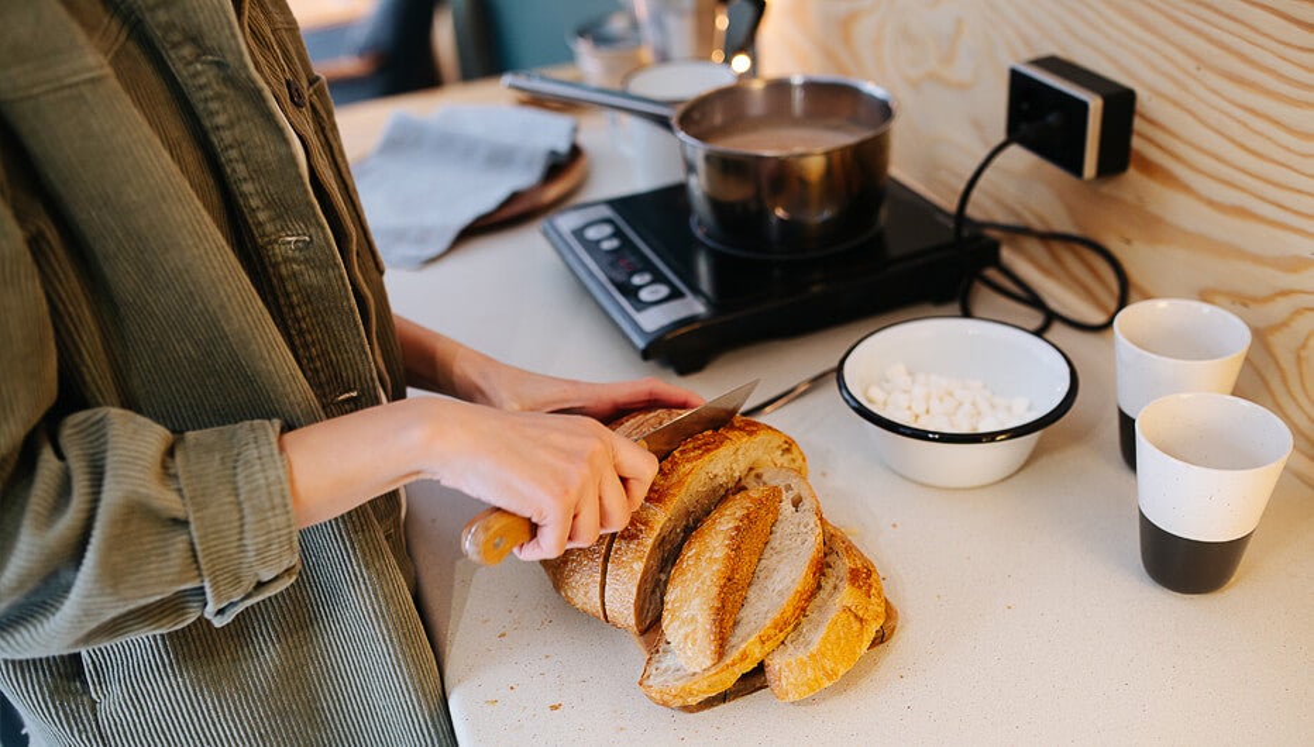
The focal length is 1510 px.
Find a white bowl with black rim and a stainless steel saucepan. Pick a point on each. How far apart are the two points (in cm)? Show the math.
White bowl with black rim: pixel (958, 362), depth ≈ 113.7 cm
Stainless steel saucepan: pixel (767, 157), depth ≈ 118.5 cm
Difference in the image plane ≈ 21.4 cm
Depth difference = 118.5 - 113.7 = 4.8 cm
Straight-line distance = √(difference in the image plane² + depth difference²) = √(21.4² + 4.8²) = 21.9 cm
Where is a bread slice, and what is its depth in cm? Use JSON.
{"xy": [759, 603], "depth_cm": 93.0}
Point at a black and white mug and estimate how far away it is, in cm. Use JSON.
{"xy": [1204, 484], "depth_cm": 89.3}
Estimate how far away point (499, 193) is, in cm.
152.0
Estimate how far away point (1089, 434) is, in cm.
110.2
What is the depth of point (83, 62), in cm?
77.4
